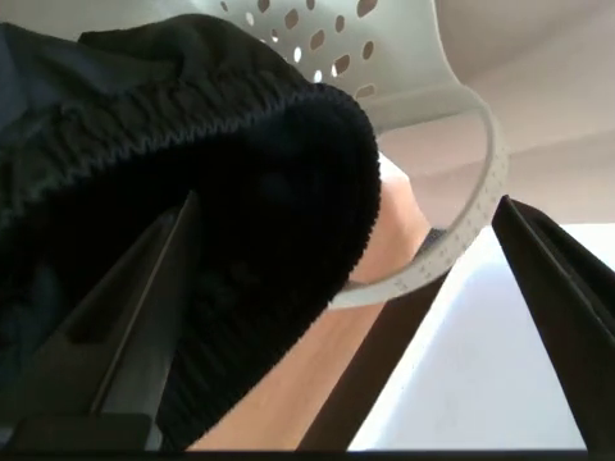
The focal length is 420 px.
The spot at x=591, y=145 is how far from the camera?
=> 16.3 in.
how much deeper in the frame is the spot at x=390, y=407 than the spot at x=424, y=92
=> 9.2 in.
Find the distance between the spot at x=472, y=318 and the camera.
=> 20.3 in.
Distance, the spot at x=390, y=407 to the spot at x=591, y=145?
=> 14.7 in.
Out of the spot at x=578, y=217 and the spot at x=322, y=424, which is closer in?
=> The spot at x=578, y=217.
If I'm looking through this camera, how far away is the spot at x=428, y=60?
=> 11.0 in.
